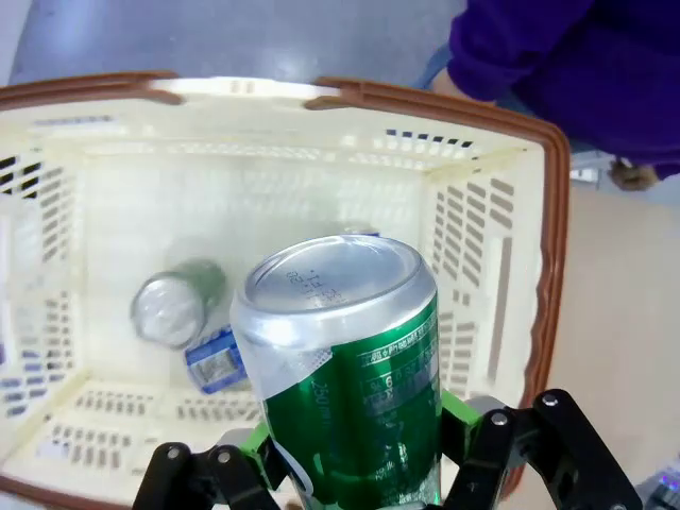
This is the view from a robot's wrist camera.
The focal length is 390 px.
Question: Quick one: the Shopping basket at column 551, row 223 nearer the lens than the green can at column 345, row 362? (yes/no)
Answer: No

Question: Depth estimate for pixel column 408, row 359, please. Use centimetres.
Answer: About 9.4 cm

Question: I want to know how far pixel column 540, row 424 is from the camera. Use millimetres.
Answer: About 96 mm

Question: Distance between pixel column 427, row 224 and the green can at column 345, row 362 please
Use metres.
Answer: About 0.322 m

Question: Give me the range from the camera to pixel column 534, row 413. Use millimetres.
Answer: About 99 mm

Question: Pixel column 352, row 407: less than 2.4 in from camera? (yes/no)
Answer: No

